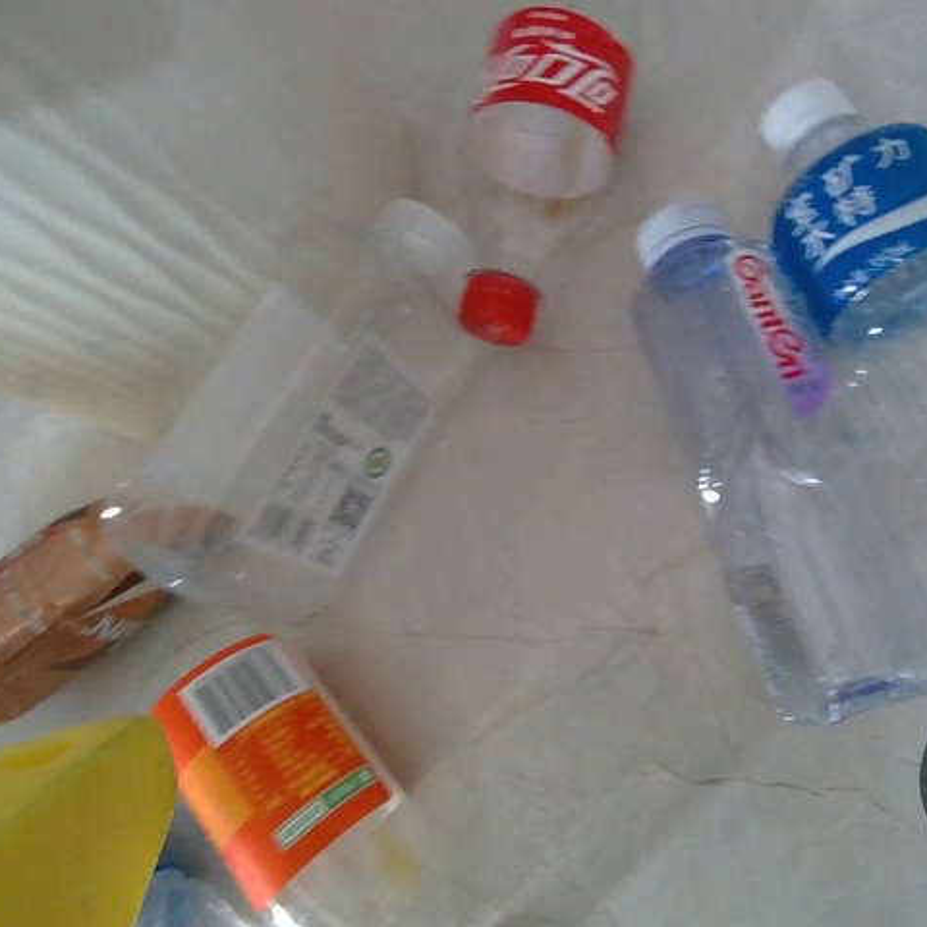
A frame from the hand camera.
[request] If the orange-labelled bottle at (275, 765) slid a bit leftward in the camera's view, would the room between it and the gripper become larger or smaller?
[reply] larger
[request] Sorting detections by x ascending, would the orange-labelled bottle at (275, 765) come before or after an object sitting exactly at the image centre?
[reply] before
